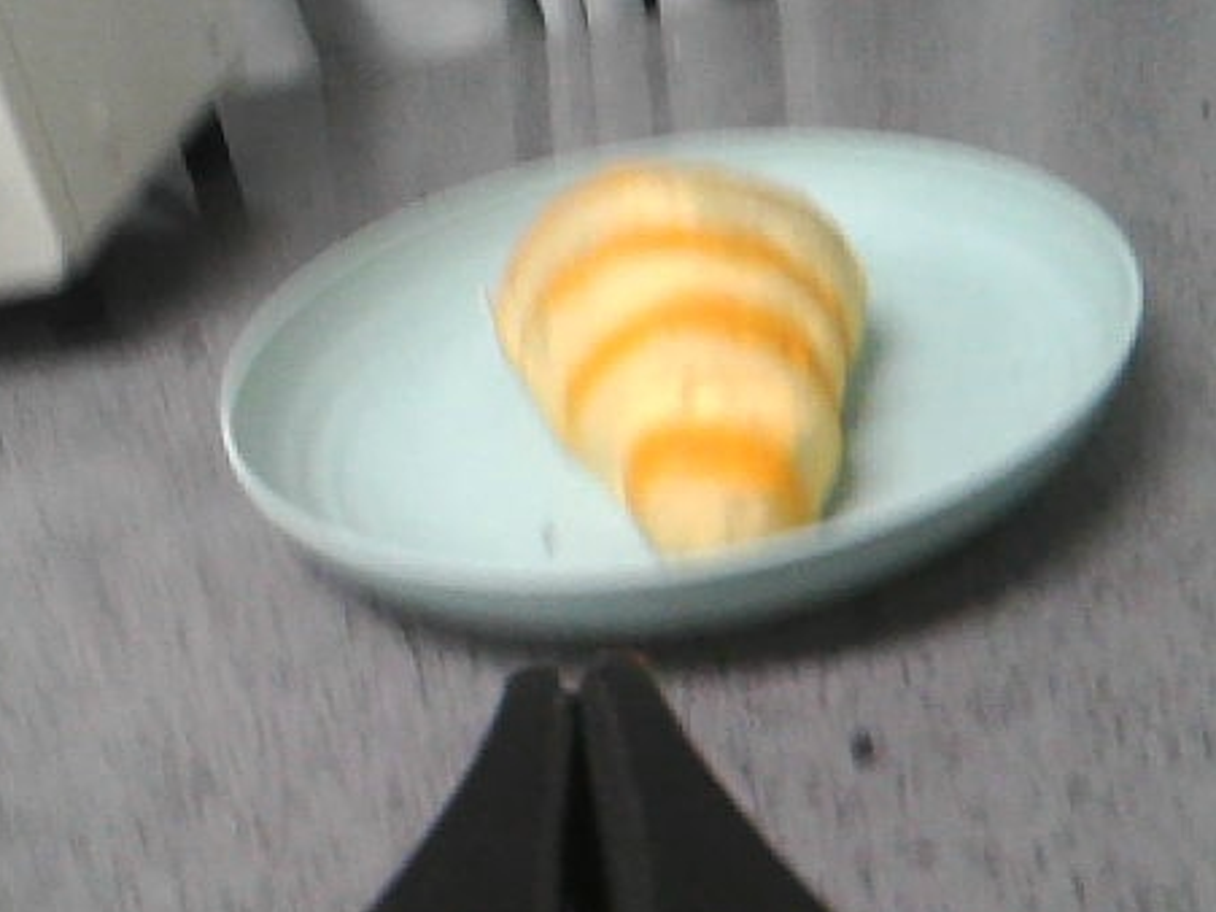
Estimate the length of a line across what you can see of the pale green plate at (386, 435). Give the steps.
Real span ≈ 18.8 cm
Edge pixels: (232, 463), (1142, 300)
Apparent span = √((1142 − 232)² + (463 − 300)²) = 924 px
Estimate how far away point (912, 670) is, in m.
0.224
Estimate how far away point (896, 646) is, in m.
0.230
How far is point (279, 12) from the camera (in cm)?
67.0
